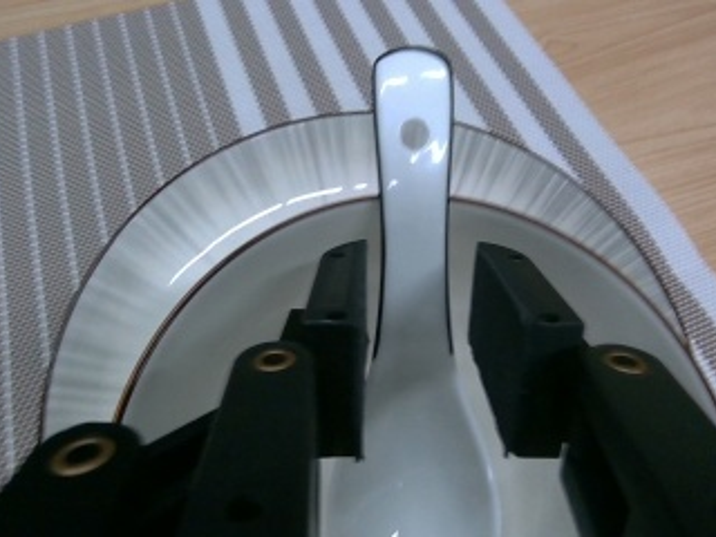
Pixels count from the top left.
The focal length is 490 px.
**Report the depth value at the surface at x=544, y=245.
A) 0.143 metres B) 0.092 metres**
B) 0.092 metres

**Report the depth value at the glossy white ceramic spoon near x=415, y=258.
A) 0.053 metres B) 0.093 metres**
B) 0.093 metres

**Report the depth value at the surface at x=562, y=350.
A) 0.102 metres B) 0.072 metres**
B) 0.072 metres

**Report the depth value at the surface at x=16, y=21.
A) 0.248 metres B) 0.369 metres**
A) 0.248 metres

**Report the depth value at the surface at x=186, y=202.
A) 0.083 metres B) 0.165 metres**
B) 0.165 metres

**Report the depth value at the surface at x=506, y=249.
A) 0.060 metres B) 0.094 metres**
B) 0.094 metres

